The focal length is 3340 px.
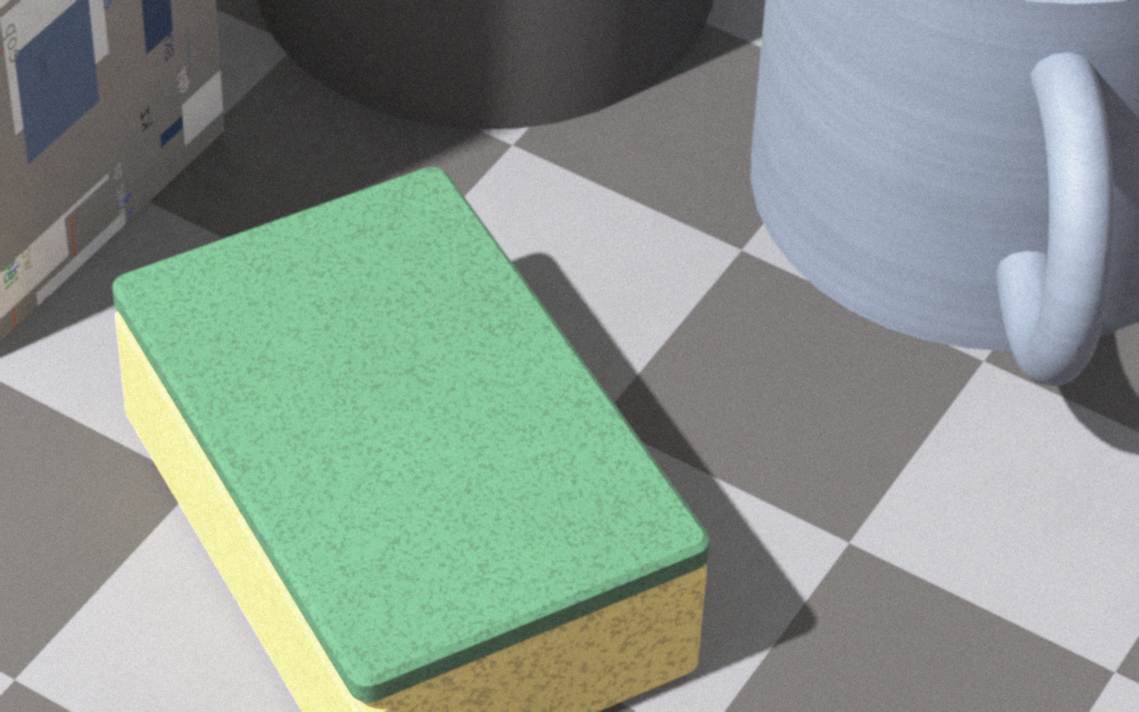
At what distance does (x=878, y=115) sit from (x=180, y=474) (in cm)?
12.7

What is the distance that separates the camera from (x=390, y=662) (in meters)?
0.482

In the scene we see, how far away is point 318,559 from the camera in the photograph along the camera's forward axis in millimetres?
494

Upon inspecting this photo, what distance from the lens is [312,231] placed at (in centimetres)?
54.0

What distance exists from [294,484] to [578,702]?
55mm

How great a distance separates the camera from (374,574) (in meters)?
0.492

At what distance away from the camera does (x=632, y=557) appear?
496mm

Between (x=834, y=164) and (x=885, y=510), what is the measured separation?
0.193 ft

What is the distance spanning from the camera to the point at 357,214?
21.36 inches

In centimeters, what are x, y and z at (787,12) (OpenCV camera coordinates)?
(3.6, -5.7, 55.2)

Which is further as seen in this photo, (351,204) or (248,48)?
(248,48)

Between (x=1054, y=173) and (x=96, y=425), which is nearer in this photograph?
(x=1054, y=173)

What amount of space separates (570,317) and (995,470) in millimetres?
78

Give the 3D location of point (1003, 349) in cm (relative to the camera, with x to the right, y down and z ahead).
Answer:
(7.4, -0.1, 57.1)

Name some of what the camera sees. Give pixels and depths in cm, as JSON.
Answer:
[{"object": "sponge", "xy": [408, 465], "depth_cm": 50.7}]

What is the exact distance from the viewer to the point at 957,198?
546 millimetres

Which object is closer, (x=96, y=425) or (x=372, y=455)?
(x=372, y=455)

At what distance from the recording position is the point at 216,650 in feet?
1.717
